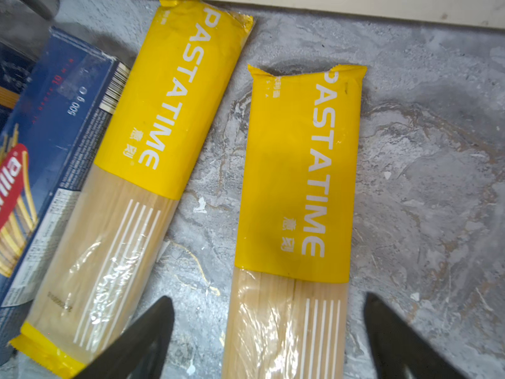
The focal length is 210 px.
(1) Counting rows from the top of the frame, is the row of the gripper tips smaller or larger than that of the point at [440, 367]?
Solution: smaller
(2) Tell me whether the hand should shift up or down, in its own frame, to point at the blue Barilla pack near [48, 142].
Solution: up
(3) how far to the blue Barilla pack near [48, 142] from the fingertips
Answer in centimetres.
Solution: 20.6 cm
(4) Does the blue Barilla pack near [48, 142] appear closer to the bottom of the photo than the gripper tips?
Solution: no
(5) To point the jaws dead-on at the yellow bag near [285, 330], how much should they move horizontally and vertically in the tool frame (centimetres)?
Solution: right by 1.1 cm and down by 6.3 cm
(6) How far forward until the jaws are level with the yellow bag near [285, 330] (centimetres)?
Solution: 2.9 cm
